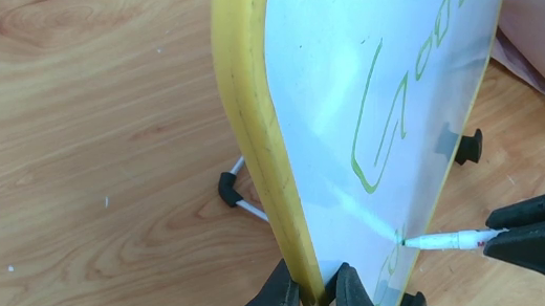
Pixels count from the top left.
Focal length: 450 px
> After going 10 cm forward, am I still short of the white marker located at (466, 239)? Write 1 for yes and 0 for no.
0
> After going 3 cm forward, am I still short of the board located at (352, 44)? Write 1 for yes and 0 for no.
0
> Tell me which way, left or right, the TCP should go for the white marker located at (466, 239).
right
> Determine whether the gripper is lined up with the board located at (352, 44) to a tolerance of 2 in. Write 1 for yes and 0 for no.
0
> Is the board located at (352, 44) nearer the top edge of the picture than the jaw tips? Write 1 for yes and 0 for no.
1
